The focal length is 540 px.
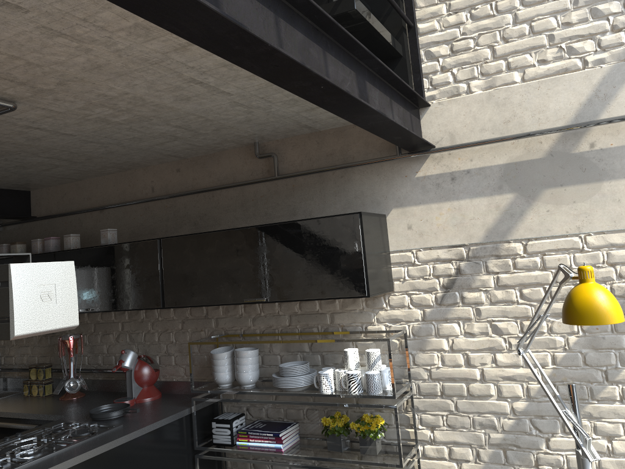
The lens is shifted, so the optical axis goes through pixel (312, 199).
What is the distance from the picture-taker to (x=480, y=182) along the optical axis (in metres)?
2.79

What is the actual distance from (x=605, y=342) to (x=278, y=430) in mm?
1729

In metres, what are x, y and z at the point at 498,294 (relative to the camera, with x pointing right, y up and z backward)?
(0.94, -0.48, -2.72)

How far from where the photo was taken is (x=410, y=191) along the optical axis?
2.96m

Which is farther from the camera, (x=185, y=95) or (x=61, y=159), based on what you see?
(x=61, y=159)

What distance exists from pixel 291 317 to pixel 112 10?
2.13 meters

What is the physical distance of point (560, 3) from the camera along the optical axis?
2677 mm

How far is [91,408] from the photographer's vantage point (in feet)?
11.0

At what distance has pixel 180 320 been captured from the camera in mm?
3609

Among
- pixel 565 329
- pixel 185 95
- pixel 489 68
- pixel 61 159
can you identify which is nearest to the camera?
pixel 185 95

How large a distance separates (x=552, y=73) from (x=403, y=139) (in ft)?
2.68

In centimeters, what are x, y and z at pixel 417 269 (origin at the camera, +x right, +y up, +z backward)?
(57, -38, -291)

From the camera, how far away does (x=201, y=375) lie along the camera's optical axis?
3.50m

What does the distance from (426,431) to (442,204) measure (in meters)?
1.19

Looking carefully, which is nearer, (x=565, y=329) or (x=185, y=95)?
(x=185, y=95)

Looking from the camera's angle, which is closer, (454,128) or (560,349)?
(560,349)

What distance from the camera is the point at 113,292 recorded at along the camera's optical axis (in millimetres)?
3371

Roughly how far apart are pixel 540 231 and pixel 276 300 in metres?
1.38

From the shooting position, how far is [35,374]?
392 cm

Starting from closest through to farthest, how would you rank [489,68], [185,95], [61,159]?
[185,95]
[489,68]
[61,159]

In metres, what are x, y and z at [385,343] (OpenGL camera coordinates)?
(0.40, -0.78, -2.94)

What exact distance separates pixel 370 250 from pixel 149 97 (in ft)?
4.17

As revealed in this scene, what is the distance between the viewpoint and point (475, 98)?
2832mm
